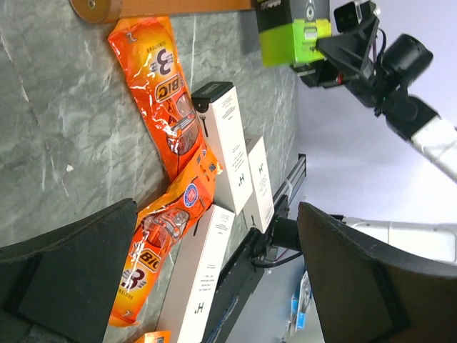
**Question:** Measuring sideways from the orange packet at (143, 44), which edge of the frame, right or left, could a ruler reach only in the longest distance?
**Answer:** Right.

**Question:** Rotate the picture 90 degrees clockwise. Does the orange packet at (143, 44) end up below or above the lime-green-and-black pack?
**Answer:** Above.

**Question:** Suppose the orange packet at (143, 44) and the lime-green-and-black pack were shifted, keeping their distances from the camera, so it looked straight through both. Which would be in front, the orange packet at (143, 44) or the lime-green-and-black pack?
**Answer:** The orange packet.

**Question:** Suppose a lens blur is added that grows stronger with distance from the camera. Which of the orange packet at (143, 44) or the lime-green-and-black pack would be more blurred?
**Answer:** The lime-green-and-black pack.

